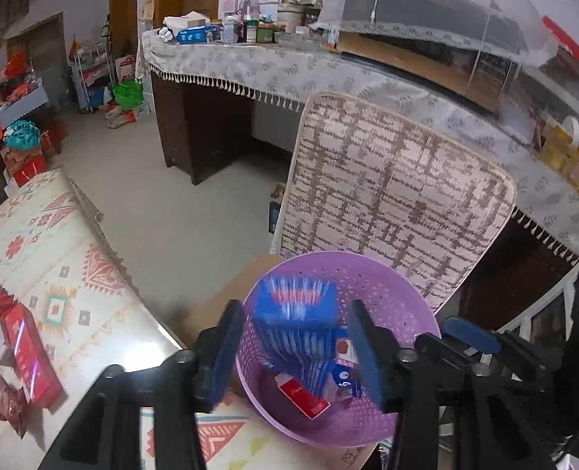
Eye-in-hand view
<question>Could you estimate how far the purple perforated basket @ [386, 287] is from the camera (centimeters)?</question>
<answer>That's 29.4 cm.</answer>
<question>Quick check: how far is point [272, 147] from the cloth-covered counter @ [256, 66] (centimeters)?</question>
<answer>That's roughly 96.3 cm.</answer>
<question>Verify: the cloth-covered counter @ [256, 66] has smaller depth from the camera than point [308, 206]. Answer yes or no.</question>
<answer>no</answer>
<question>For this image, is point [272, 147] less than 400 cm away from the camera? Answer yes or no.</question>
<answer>yes</answer>
